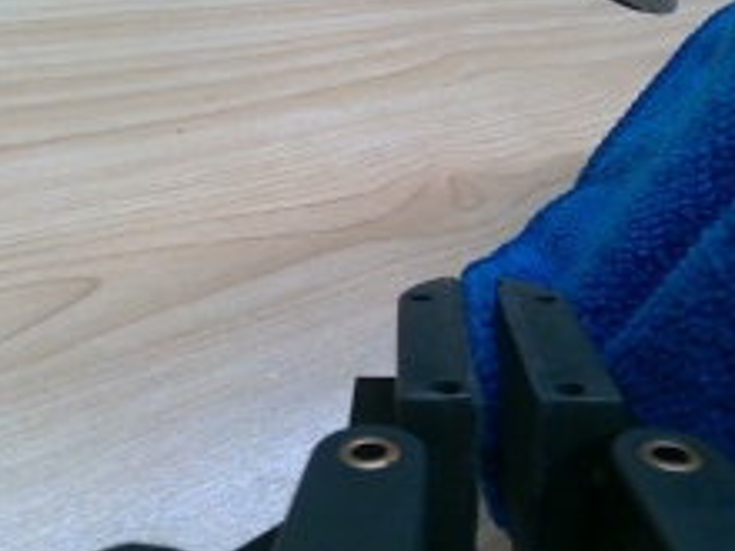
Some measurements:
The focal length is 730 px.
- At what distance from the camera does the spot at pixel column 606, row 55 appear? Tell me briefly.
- 11.5 in.
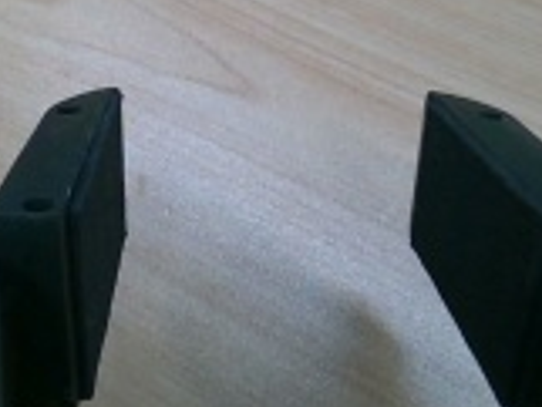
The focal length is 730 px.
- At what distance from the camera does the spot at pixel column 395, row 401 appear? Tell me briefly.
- 4.7 in.
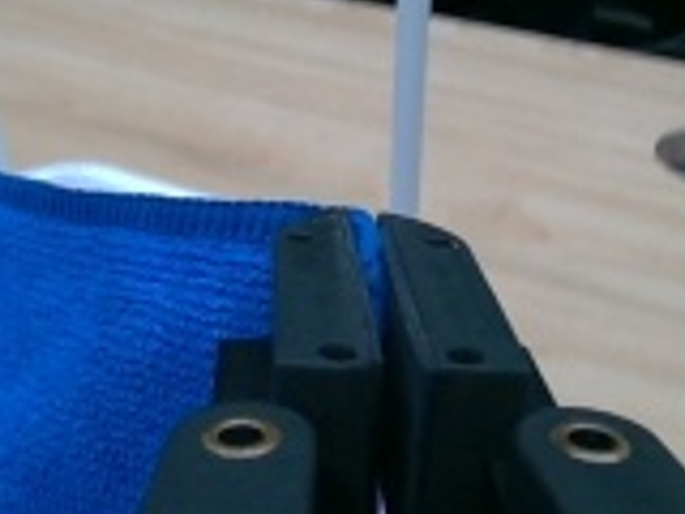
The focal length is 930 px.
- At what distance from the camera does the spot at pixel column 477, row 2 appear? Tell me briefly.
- 82.9 in.
